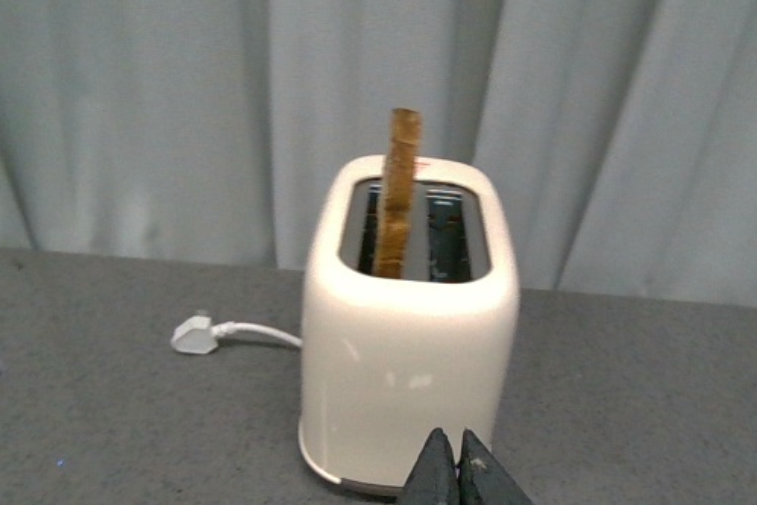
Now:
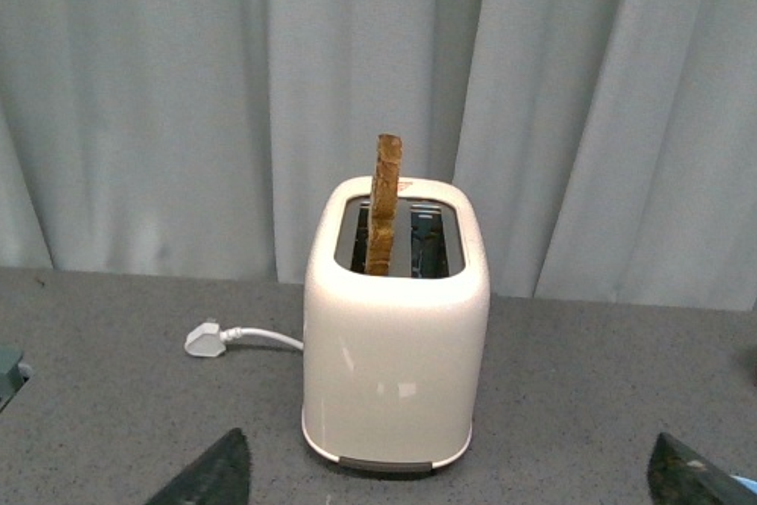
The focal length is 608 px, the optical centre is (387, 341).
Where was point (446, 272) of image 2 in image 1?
[468, 272]
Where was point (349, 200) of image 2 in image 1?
[358, 183]
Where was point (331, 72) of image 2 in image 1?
[339, 34]
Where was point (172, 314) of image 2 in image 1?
[160, 303]
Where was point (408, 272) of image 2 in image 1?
[424, 271]
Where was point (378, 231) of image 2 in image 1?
[391, 225]
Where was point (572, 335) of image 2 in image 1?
[599, 335]
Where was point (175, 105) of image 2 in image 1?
[163, 70]
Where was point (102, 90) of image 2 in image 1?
[82, 51]
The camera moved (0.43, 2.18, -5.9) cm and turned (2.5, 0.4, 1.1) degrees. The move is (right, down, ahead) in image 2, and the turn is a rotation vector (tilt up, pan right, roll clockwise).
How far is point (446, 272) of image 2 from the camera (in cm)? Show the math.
Same point in image 1: (468, 272)
Lens distortion: small
With the camera's turn undone = (468, 272) rotated by (-2.5, -0.4, -1.1) degrees = (462, 297)
Parallax in y = 297 - 272 = 25 px
Pixels from centre = 297 - 341 = -44 px
Depth = (focal length × move down - pixels from centre × move ahead) / parallax = (608 × 2.18 - (-44) × (-5.9)) / 25 = (1325.44 - 259.6) / 25 = 1065.84 / 25 = 42.6 cm
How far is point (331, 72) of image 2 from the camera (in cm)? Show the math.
Same point in image 1: (339, 34)
Lens distortion: small
With the camera's turn undone = (339, 34) rotated by (-2.5, -0.4, -1.1) degrees = (330, 67)
Parallax in y = 67 - 72 = -5 px, too small to triangulate
Estimated depth ≈ 59.1 cm
